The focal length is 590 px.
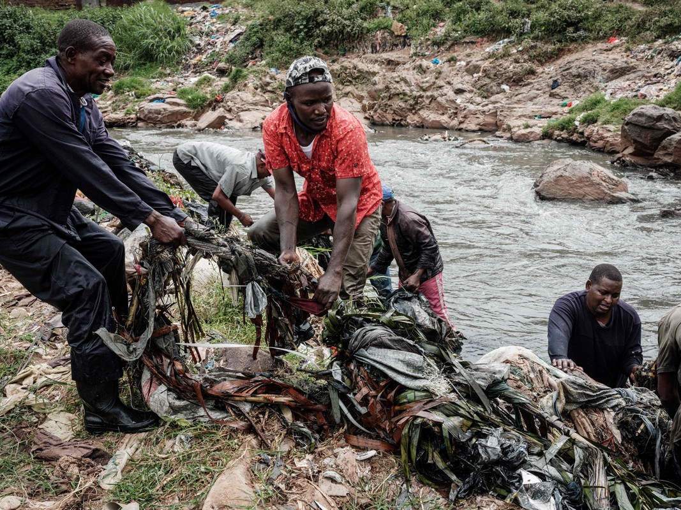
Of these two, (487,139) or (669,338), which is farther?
(487,139)

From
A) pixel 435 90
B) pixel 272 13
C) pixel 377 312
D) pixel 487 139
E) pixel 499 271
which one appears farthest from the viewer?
pixel 272 13

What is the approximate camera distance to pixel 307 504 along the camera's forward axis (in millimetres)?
2259

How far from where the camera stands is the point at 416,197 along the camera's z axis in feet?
35.1

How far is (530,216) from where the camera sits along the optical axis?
950 cm

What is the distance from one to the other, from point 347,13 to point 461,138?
940 centimetres

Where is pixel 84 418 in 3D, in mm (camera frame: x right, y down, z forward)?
(-1194, 764, 2765)

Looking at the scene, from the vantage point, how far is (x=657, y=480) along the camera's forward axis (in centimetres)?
269

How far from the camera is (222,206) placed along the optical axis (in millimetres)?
5567

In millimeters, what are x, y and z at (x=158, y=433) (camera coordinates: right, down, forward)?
(-816, 803, 2652)

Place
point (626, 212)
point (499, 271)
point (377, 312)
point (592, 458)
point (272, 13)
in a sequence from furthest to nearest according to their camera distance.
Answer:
point (272, 13), point (626, 212), point (499, 271), point (377, 312), point (592, 458)

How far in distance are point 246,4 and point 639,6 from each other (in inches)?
656

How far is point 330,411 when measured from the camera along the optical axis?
2.68 m

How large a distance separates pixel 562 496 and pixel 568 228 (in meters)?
7.18

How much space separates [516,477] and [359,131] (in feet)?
5.83

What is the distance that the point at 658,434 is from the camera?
3093mm

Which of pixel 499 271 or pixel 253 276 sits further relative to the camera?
pixel 499 271

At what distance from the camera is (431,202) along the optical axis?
34.1 feet

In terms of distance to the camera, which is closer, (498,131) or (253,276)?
(253,276)

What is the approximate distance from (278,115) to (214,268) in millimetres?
1891

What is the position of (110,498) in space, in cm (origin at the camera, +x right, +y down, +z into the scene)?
(-88, 94, 227)

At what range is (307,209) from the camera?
355 cm

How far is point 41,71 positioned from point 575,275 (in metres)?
6.33
